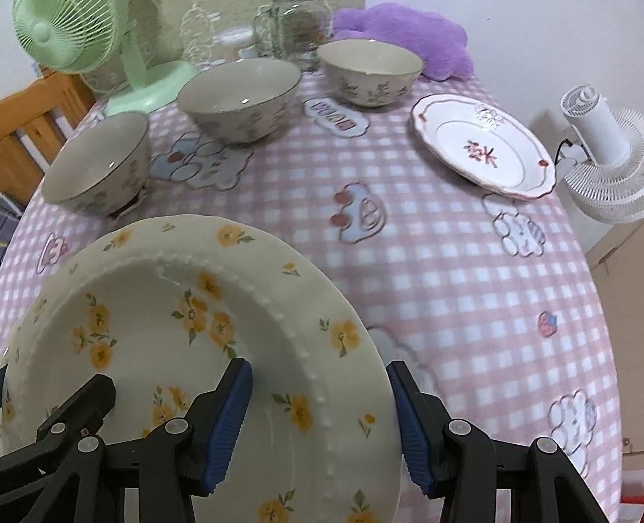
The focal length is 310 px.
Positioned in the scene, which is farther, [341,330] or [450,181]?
[450,181]

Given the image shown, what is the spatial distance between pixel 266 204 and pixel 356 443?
0.223 meters

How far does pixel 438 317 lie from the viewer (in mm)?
217

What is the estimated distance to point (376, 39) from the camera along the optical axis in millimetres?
378

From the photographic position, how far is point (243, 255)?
0.412 ft

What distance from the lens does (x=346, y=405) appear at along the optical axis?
94 millimetres

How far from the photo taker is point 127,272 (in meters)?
0.129

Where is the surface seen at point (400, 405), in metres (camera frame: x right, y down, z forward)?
(0.025, 0.046, 0.090)

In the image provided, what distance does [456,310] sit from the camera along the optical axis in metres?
0.220

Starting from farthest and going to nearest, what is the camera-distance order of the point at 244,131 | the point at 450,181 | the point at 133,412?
the point at 450,181, the point at 244,131, the point at 133,412

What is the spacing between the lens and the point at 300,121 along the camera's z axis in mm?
338

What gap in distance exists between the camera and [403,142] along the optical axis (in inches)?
12.57

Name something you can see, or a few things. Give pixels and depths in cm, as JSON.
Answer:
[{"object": "lifted plate", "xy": [198, 346], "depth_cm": 12.7}, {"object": "red-patterned plate", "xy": [480, 145], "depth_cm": 31.9}]

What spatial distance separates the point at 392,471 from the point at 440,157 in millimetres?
265

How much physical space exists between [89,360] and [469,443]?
172 millimetres

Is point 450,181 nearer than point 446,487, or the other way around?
point 446,487

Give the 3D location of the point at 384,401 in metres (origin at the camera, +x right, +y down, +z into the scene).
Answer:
(0.021, 0.045, 0.092)

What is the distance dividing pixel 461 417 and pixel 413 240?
14.6 cm
